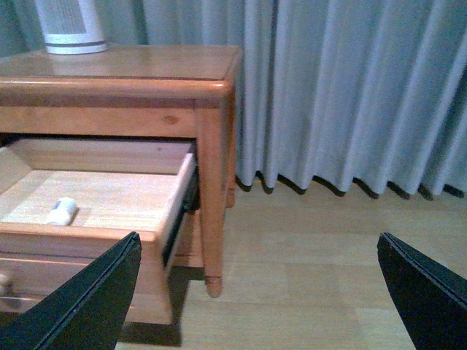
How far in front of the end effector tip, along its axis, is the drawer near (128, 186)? Roughly 13.4 in.
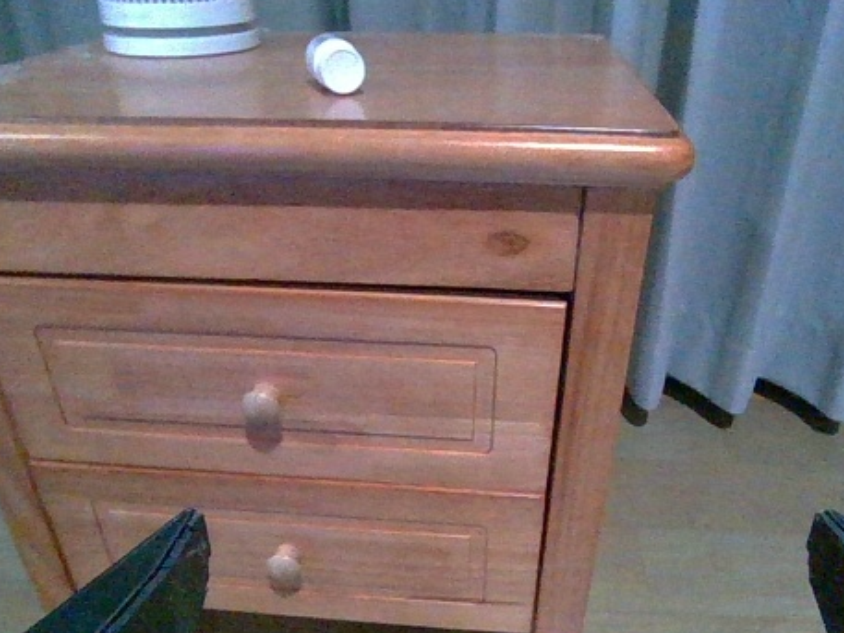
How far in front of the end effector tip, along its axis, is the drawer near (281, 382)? Roughly 13.5 in.
